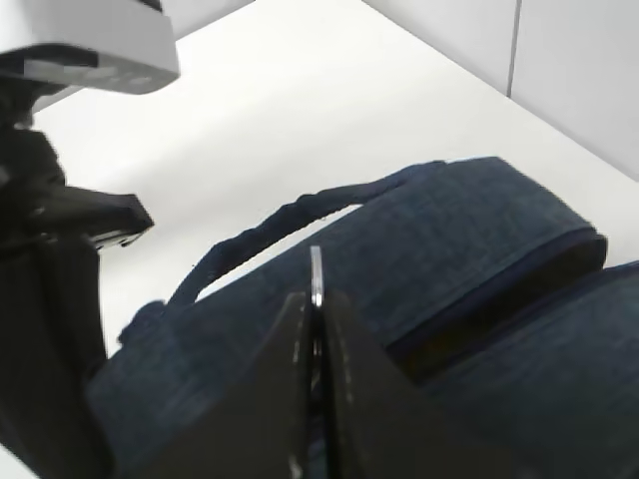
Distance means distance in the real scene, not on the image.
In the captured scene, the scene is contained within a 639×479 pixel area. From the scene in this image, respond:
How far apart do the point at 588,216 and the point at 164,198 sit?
16.26 inches

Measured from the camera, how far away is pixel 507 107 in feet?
1.655

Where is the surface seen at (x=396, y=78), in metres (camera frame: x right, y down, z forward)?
(0.088, -0.168, 0.578)

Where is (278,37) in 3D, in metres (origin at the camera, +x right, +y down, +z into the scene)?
(-0.062, -0.262, 0.701)

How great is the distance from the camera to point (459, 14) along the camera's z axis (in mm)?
524

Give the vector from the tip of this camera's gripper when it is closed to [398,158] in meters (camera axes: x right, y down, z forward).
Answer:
(0.079, -0.089, 0.374)

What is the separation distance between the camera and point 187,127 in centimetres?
61.2

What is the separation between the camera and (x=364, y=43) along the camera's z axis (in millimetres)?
640

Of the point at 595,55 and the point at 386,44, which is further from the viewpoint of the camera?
the point at 386,44

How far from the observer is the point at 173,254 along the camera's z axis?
1.580ft

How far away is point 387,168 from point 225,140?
20.5 centimetres

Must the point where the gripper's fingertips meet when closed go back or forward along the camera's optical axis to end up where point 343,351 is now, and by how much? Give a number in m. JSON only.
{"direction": "back", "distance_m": 0.033}

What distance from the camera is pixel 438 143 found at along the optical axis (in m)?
0.495

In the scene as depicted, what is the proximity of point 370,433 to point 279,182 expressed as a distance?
456 mm

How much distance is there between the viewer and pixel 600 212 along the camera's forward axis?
40.2cm

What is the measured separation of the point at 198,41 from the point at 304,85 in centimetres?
23.7

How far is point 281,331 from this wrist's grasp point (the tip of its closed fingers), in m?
0.027

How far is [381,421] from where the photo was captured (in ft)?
0.222

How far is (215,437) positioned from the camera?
0.210ft

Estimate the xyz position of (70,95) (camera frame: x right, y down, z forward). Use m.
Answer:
(-0.372, -0.187, 0.731)

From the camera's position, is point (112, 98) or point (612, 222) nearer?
point (612, 222)

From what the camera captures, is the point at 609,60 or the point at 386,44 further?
the point at 386,44

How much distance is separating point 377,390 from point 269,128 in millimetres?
521

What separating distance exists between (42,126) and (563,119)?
66.1 cm

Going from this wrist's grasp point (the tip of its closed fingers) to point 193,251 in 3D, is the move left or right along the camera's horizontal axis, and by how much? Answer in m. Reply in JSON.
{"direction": "left", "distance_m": 0.124}
